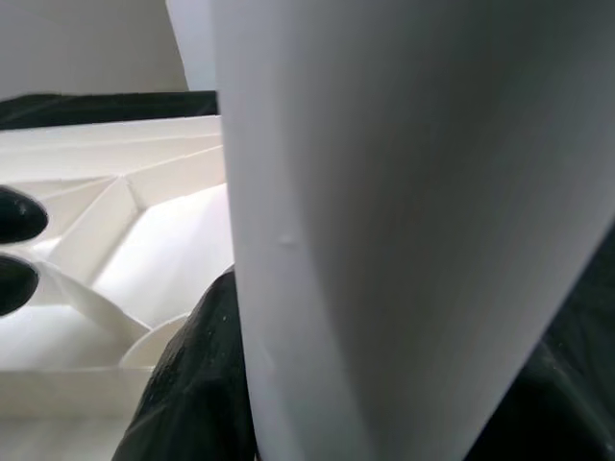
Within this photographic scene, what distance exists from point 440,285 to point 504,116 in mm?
22

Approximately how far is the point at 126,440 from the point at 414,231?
49 mm

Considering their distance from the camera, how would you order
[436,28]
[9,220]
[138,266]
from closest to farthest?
[436,28]
[9,220]
[138,266]

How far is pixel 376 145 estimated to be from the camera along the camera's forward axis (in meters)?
0.044

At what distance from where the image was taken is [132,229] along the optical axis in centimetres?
29.0

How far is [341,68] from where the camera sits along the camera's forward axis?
0.041 m

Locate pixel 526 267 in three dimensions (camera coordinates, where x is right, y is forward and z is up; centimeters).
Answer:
(3.0, 5.2, -0.6)

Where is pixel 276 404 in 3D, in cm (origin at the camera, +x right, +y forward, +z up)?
(-0.5, 5.8, -2.7)

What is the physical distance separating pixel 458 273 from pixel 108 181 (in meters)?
0.324

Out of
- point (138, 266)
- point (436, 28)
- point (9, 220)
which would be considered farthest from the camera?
point (138, 266)

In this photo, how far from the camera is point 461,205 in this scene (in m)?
0.046

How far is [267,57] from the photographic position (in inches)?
1.77

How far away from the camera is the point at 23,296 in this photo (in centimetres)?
12.7

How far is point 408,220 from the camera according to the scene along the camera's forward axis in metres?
0.047

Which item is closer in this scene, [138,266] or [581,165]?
[581,165]

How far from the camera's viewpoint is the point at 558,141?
0.044 m

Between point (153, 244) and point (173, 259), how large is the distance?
0.030 m

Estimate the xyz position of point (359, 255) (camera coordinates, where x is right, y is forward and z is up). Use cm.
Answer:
(0.7, 4.9, -0.4)

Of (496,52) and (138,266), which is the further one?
(138,266)

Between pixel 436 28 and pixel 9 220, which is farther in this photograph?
pixel 9 220

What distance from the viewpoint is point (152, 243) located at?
27.0cm

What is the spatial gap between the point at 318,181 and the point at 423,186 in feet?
0.040
